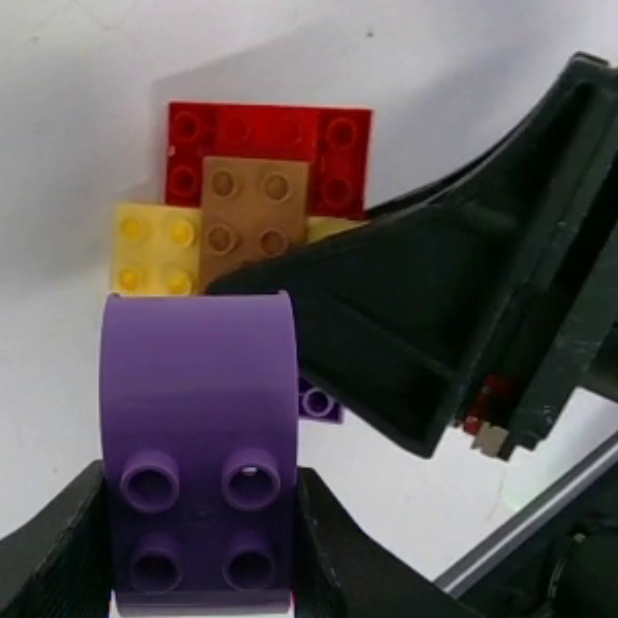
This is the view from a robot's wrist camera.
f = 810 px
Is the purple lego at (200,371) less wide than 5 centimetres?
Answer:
yes
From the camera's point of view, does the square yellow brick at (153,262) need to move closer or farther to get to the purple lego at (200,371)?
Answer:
closer
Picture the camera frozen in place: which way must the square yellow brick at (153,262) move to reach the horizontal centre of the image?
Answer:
right
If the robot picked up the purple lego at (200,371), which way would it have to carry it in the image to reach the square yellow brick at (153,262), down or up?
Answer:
up
